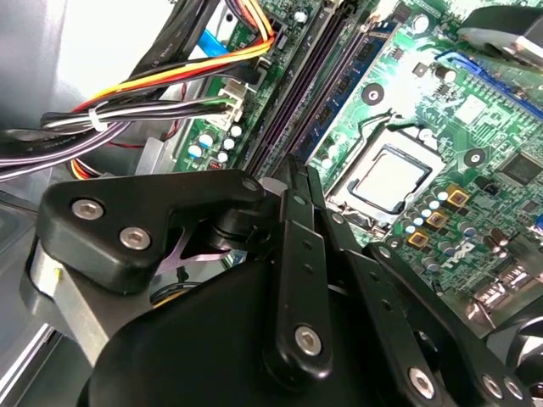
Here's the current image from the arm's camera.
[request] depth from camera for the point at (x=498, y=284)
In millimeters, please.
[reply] From the lens, the point at (x=498, y=284) is about 246 millimeters away.
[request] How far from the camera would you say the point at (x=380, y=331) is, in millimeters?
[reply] In camera coordinates, the point at (x=380, y=331) has a depth of 76 millimeters.
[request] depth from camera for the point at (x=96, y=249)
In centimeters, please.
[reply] Along the camera's viewing axis, the point at (x=96, y=249) is 6.9 centimeters out.
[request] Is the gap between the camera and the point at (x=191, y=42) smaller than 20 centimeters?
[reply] Yes
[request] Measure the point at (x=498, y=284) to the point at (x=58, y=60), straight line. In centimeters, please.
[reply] Measured in 3D, the distance from the point at (x=498, y=284) to the point at (x=58, y=60) is 33.2 centimeters.
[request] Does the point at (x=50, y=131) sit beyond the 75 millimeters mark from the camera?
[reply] Yes
